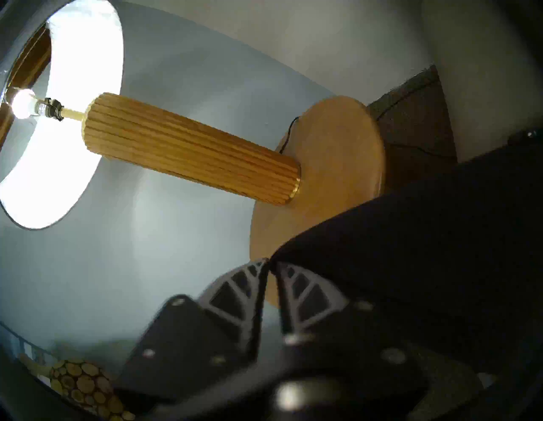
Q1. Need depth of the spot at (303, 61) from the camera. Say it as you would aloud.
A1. one hundred one centimetres

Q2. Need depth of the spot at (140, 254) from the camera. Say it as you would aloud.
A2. sixty-four centimetres

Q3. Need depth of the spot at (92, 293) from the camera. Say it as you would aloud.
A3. fifty-six centimetres

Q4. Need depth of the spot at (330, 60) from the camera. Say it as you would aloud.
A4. ninety-six centimetres

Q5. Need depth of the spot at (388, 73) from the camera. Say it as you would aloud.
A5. ninety-four centimetres

